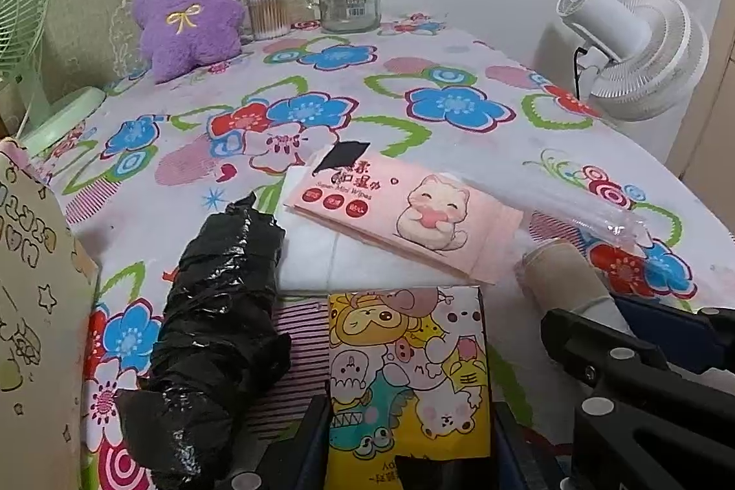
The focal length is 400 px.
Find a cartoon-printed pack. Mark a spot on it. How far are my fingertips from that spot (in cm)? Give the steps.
Where the fingertips would meet: at (405, 409), depth ≈ 13.1 cm
Cartoon-printed pack: at (407, 354), depth ≈ 11.4 cm
Forward = object depth − fingertip depth = 11.4 − 13.1 = -1.7 cm
Right of the fingertips ≈ 0.1 cm
Down from the fingertips ≈ -2.1 cm
Total distance = √(forward² + right² + down²) = √((-1.7)² + 0.1² + (-2.1)²) = 2.7 cm
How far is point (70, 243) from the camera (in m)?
0.145
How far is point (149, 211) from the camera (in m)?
0.206
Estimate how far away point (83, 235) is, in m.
0.197
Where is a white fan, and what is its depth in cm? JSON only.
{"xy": [645, 59], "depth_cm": 49.3}
